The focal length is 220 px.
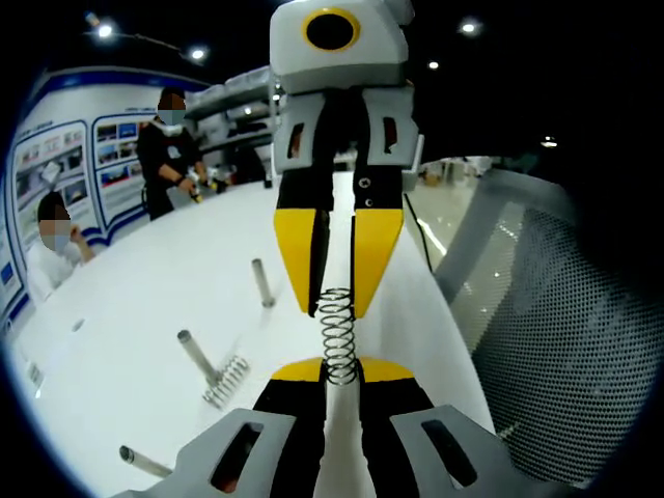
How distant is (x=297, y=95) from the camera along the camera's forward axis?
0.109 m

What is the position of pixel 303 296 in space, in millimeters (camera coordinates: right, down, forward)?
(-14, 18, 94)

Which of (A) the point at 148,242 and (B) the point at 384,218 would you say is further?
(A) the point at 148,242

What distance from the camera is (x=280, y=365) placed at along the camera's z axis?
0.169m

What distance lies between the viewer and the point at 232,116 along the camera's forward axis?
2938 millimetres

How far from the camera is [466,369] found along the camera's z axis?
0.143 metres

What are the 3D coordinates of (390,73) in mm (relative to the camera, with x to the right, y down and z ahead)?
(30, -100, 88)

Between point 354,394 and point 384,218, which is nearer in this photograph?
point 384,218

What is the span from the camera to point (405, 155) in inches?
3.59

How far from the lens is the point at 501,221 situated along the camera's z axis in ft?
0.622

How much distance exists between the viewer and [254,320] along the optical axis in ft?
0.731

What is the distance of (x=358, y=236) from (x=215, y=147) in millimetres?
2640

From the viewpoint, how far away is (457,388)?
0.130 m

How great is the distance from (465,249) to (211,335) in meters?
0.306

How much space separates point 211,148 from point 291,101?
258.4cm

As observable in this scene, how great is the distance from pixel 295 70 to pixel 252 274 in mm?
280

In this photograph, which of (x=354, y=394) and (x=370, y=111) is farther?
(x=354, y=394)

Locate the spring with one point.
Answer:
(338,332)
